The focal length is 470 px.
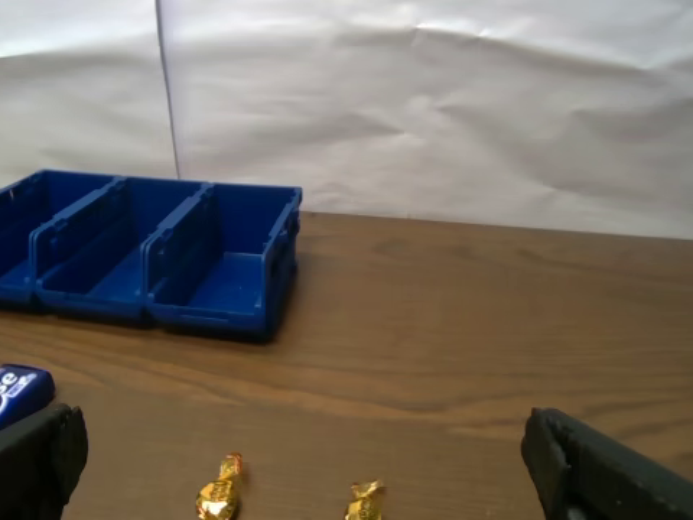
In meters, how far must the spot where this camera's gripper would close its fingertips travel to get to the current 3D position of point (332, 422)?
0.234

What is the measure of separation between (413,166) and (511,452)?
0.341m

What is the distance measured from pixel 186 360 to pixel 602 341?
0.344 metres

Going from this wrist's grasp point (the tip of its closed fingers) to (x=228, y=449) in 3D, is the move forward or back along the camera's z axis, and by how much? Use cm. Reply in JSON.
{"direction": "forward", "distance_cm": 19.5}

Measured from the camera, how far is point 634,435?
0.326 meters

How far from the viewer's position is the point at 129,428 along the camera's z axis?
30.2 cm

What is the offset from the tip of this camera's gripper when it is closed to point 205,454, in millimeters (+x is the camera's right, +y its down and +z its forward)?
(-81, 91, 190)

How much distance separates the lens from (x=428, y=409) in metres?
0.334

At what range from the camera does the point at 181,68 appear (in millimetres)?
524

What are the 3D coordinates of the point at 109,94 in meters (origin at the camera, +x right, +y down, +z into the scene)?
(-0.286, -0.199, 0.547)

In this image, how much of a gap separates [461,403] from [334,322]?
0.419 ft

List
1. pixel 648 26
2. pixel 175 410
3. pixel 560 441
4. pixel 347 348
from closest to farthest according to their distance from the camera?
1. pixel 560 441
2. pixel 175 410
3. pixel 347 348
4. pixel 648 26

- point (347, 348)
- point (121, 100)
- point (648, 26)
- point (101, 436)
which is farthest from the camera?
point (121, 100)

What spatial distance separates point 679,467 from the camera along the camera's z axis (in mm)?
306

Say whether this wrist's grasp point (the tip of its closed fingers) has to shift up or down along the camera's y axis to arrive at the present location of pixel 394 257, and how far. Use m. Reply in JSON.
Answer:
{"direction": "up", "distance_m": 0.034}

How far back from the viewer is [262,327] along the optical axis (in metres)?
0.367

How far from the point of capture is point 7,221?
1.403ft

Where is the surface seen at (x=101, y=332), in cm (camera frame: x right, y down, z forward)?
(-20.8, 6.2, 38.5)

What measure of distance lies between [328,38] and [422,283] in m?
0.273

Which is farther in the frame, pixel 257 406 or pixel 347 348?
pixel 347 348

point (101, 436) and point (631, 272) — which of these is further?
point (631, 272)

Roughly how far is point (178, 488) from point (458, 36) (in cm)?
47.2

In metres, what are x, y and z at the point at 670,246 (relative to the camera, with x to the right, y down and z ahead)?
(0.373, -0.016, 0.575)

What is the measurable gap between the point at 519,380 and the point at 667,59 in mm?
362

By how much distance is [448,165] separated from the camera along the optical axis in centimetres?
55.5

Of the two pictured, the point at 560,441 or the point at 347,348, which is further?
the point at 347,348

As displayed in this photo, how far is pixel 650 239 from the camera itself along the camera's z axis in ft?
1.924
